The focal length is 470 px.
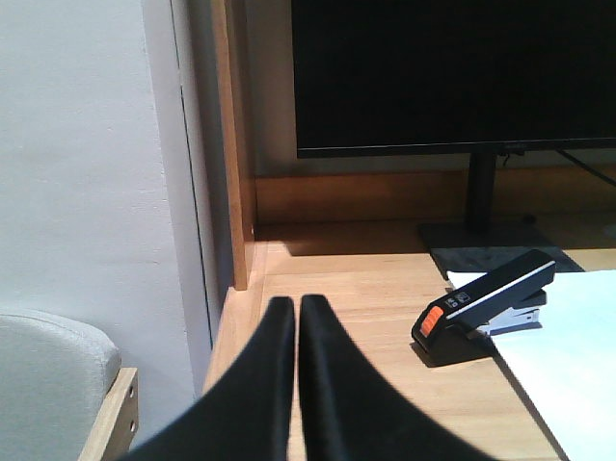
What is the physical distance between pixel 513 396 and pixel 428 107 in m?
0.323

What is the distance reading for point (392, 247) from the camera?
27.44 inches

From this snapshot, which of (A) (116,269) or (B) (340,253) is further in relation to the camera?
(B) (340,253)

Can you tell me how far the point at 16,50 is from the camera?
0.473m

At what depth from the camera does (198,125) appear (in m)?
0.658

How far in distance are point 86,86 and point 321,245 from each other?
0.378m

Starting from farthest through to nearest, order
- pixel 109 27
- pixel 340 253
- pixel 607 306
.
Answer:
pixel 340 253, pixel 607 306, pixel 109 27

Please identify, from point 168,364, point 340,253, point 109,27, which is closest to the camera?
point 109,27

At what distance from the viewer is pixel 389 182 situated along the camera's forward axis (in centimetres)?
76.9

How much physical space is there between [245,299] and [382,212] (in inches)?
12.46

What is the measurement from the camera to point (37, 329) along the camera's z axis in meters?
0.547

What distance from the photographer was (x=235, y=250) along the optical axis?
57.3 centimetres

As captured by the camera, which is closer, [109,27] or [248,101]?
[109,27]

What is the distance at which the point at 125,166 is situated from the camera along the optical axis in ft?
1.718

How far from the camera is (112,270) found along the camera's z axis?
57.4 centimetres

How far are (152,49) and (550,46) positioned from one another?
17.38 inches

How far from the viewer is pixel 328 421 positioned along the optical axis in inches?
2.65

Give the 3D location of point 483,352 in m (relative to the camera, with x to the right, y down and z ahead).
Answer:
(0.167, 0.117, 0.465)

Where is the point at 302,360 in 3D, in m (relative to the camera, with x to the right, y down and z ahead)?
(-0.001, 0.027, 0.099)

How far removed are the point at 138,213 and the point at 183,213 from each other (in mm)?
69

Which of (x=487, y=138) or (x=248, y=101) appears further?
(x=248, y=101)

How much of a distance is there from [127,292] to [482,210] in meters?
0.506

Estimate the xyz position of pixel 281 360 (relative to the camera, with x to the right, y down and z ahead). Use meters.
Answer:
(-0.005, 0.023, 0.085)
